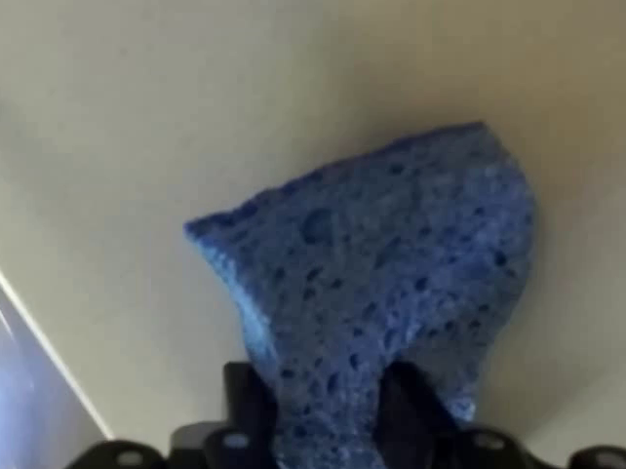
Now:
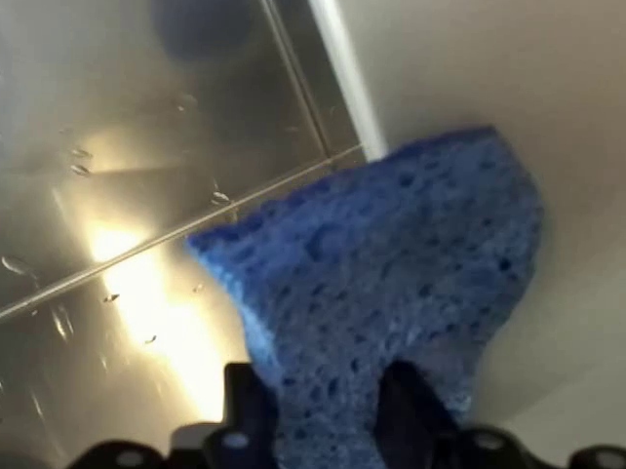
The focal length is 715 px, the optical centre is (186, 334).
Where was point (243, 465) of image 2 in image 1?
on the gripper
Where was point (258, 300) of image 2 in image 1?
moved
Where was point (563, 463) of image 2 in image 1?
on the gripper
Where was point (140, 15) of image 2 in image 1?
out of view
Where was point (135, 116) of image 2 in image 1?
out of view
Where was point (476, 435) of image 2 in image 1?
on the gripper
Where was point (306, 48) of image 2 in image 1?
out of view
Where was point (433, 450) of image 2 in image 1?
on the gripper
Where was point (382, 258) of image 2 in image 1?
moved
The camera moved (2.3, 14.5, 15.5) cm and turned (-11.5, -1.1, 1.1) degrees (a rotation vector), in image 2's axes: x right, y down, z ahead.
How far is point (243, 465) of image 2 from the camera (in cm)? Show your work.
Match in image 1: it moves with the camera, so can't triangulate
Depth ≈ 11.9 cm
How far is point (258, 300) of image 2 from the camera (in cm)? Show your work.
Match in image 1: it moved, so can't triangulate
Depth ≈ 15.0 cm
